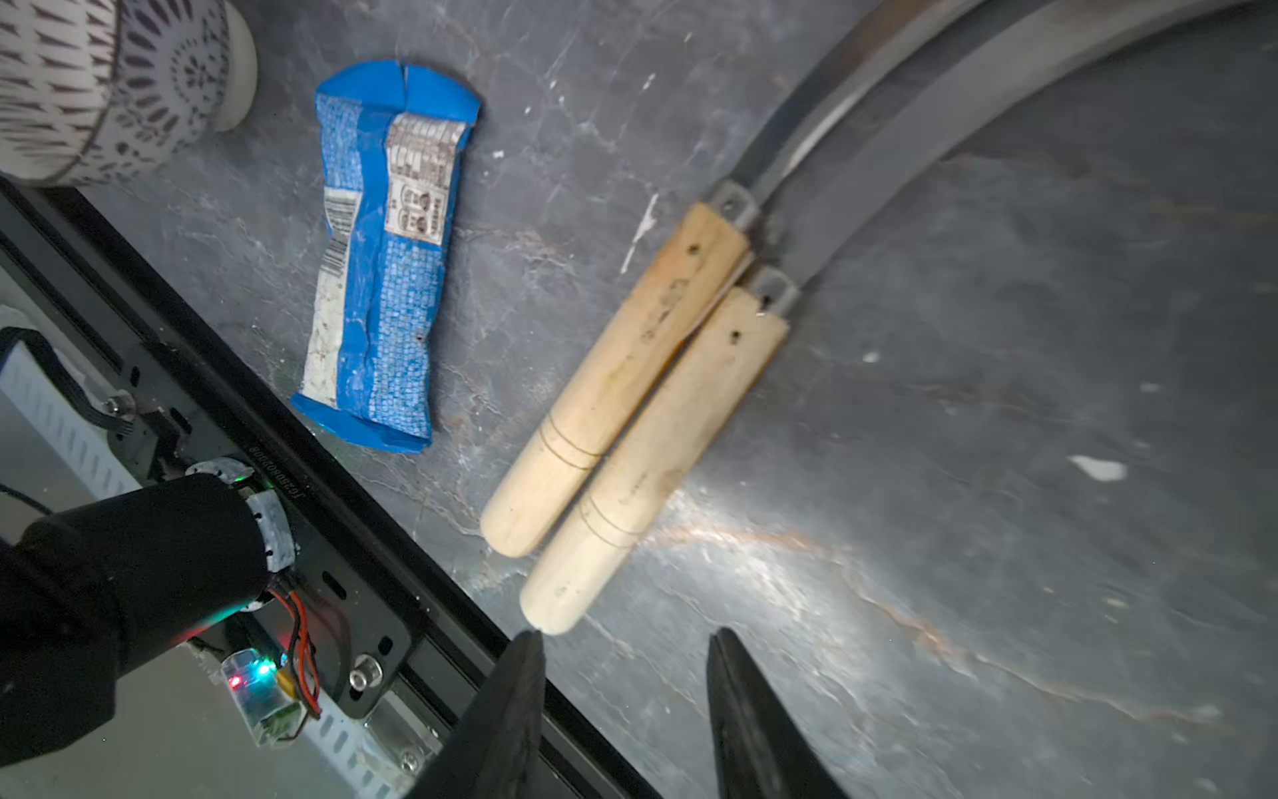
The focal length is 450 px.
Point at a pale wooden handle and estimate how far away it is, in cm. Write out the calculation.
Position in the image: (721, 364)
Opposite edges: (620, 444), (678, 485)
Size in pixels = sqrt((678 - 620)**2 + (485 - 444)**2) = 71 px
Actual size ~ 2.1 cm
Depth = focal length * actual size / size in pixels = 450 * 2.1 / 71 = 13.3 cm
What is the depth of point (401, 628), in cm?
19.7
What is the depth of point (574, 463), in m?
0.146
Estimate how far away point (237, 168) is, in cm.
19.7
